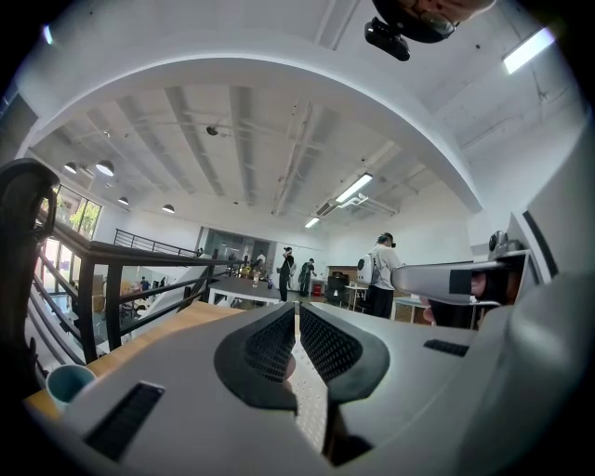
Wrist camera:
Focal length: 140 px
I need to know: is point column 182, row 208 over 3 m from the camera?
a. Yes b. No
a. Yes
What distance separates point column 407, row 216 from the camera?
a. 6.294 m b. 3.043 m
b. 3.043 m
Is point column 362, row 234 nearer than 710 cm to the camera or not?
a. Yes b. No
a. Yes
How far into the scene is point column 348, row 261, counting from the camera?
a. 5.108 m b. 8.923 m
a. 5.108 m
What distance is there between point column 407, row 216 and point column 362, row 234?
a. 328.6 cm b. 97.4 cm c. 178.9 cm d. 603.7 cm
c. 178.9 cm
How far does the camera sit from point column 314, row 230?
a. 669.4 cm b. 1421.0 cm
a. 669.4 cm
